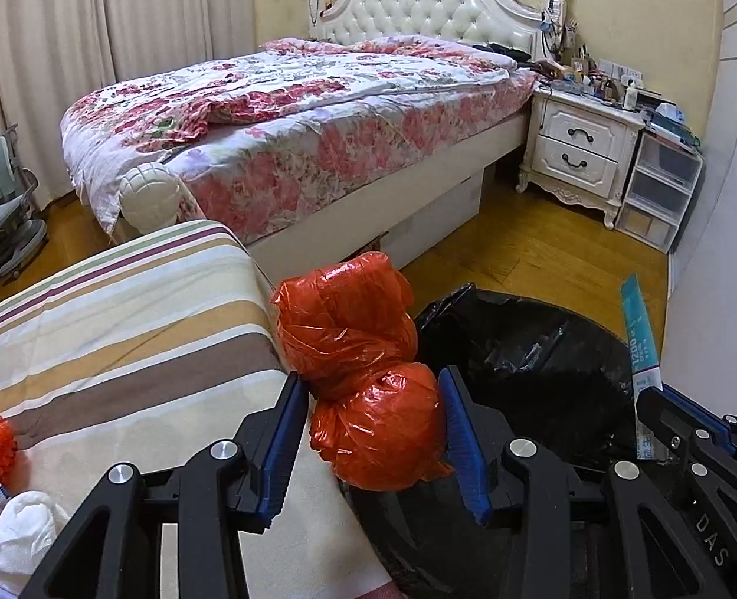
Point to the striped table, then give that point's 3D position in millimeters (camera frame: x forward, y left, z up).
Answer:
(102, 331), at (202, 185, -23)

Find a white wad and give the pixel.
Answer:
[25,534]

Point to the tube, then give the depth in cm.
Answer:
(640, 343), 14.2 cm

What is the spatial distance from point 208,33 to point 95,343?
10.013 feet

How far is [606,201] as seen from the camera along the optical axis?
4.482ft

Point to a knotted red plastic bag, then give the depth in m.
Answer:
[362,372], 0.106 m

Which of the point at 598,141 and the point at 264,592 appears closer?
the point at 264,592

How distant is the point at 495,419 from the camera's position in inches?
3.43

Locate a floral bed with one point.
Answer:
[297, 130]

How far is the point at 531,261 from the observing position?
1265mm

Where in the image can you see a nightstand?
[580,154]

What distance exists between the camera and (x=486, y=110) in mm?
1091

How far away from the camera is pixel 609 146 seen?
1219 millimetres

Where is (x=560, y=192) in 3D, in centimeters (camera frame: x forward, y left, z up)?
(151.5, -92.3, 51.0)

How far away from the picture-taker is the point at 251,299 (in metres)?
0.231

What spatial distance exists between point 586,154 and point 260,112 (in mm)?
1413

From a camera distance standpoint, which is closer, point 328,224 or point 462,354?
point 462,354

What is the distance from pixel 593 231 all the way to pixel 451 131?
91.7 cm

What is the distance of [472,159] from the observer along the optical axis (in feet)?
3.918

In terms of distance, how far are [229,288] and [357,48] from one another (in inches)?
73.75

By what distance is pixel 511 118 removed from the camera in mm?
1295

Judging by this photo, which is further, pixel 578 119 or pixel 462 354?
pixel 578 119

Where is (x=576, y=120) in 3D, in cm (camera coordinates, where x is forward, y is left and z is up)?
(125.6, -91.2, 78.2)
